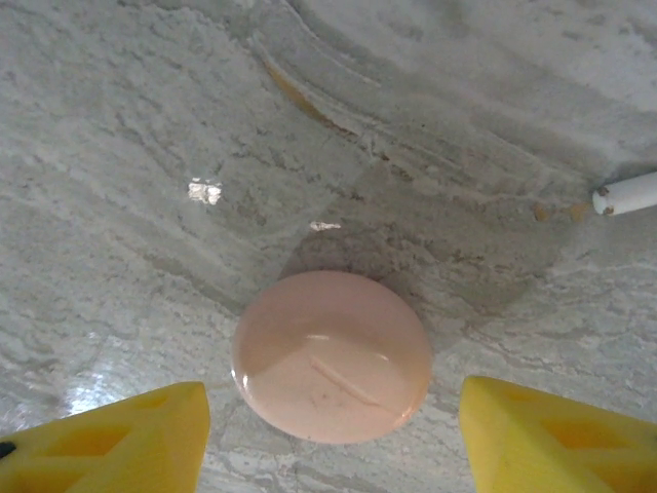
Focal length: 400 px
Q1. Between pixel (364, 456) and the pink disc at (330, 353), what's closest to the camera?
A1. pink disc at (330, 353)

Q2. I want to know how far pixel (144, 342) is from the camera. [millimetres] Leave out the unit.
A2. 122

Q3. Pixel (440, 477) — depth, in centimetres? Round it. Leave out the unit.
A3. 14

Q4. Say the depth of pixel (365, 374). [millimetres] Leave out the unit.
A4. 91

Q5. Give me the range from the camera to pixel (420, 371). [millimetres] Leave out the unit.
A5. 93

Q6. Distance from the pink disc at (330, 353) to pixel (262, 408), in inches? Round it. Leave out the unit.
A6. 1

